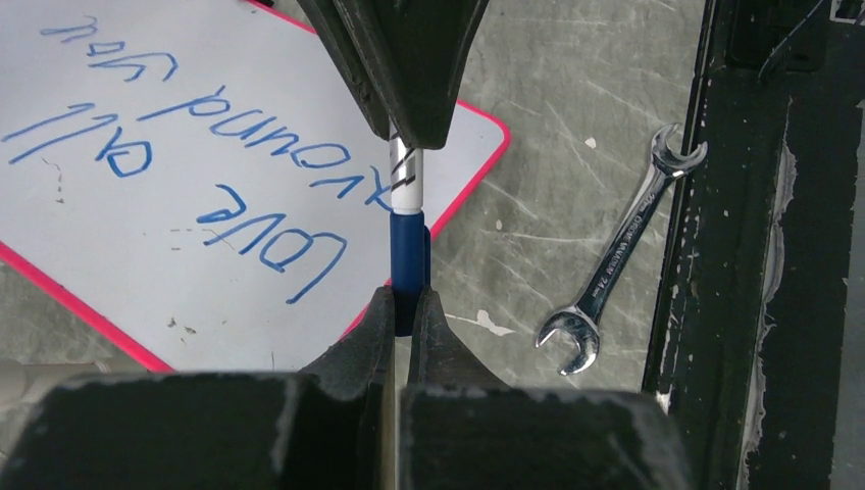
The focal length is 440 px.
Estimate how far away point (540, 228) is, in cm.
37.0
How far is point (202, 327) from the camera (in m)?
0.218
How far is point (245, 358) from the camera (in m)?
0.213
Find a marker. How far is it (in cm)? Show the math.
Pixel: (409, 234)
Opposite edges: (390, 229), (427, 229)
Size in the image = 427 − 390 = 37 px
Real size ≈ 1.2 cm
Depth = focal length × real size ÷ size in the image = 440 × 1.2 ÷ 37 = 14.3 cm
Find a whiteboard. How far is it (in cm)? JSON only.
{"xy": [193, 155], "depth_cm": 28.8}
